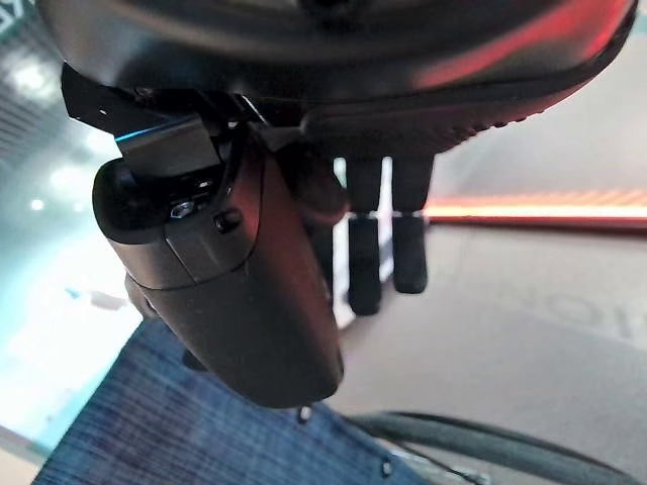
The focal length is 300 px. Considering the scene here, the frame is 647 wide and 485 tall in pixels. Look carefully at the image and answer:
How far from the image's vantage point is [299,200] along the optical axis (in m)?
0.084

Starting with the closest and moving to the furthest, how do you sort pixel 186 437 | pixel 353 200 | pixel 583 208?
1. pixel 353 200
2. pixel 186 437
3. pixel 583 208

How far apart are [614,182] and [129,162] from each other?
3.169 feet

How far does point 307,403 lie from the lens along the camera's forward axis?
0.305 feet

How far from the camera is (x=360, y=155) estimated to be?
0.240ft

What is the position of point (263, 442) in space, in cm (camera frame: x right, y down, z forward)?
(-3.9, 12.4, 20.0)

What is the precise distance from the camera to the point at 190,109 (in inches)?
2.16

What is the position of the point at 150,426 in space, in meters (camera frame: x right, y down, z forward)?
(-0.096, 0.096, 0.169)

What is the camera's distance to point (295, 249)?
0.236 feet

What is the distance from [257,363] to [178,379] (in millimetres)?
134

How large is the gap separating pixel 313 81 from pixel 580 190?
0.966 metres

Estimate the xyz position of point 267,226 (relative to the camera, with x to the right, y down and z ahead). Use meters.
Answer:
(-0.011, -0.006, 0.063)

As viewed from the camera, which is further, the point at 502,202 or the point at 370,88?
the point at 502,202

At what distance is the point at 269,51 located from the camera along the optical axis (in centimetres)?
4.2

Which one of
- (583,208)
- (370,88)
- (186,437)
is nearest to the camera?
(370,88)

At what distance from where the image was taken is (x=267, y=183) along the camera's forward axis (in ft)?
0.211

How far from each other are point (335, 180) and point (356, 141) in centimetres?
2.3

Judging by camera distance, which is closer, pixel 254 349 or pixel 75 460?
pixel 254 349

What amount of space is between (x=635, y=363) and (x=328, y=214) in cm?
71.7

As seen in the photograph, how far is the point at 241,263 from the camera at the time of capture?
60 millimetres

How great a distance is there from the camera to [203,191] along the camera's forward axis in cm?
5.9

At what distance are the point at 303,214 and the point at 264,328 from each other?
34mm

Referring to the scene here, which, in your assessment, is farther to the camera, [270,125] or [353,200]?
[353,200]
